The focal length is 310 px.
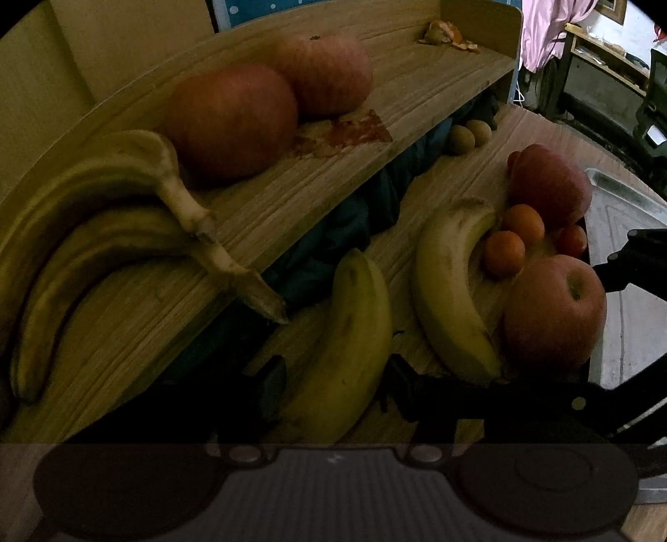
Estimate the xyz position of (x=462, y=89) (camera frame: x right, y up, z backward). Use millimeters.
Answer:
(102, 159, -194)

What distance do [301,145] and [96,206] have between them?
4.52 inches

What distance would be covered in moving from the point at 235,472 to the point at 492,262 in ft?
0.593

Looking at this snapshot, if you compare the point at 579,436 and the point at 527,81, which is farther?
the point at 527,81

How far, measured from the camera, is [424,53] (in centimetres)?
23.2

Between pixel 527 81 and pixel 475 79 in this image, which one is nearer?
pixel 475 79

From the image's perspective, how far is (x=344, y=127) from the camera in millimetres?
170

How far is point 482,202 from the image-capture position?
0.621 feet

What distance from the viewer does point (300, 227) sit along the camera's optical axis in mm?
142

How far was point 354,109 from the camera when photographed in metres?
0.175

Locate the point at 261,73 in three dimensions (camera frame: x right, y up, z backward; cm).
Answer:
(-3.6, 10.6, -12.2)

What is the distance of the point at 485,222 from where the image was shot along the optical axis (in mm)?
182

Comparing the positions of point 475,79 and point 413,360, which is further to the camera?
point 475,79

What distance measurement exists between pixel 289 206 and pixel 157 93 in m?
0.104

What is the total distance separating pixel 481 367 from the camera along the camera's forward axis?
0.139 metres

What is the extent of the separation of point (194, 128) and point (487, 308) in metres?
0.189

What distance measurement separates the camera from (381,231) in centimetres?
21.1
